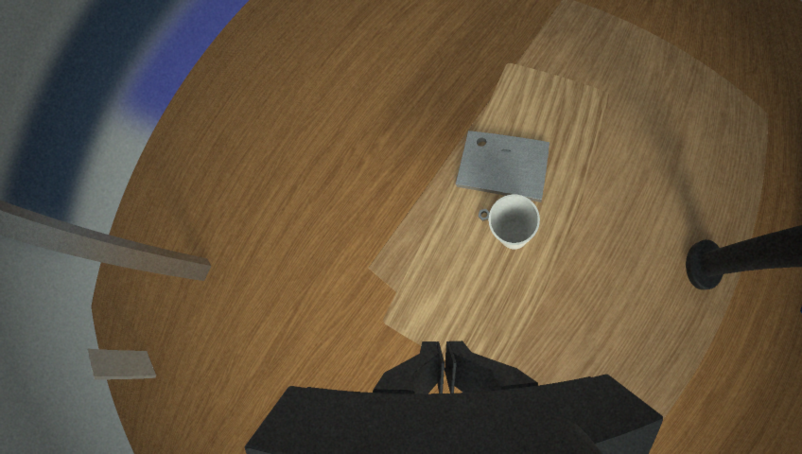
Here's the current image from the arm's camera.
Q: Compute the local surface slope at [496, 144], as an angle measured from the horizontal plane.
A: Approx. 0 deg
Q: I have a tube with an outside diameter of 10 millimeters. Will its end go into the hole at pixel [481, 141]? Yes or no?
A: Yes
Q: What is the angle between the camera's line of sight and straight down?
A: Approx. 25 deg
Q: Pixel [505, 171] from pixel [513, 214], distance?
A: Approx. 89 millimeters
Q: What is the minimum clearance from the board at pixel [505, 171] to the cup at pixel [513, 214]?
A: Approx. 39 millimeters
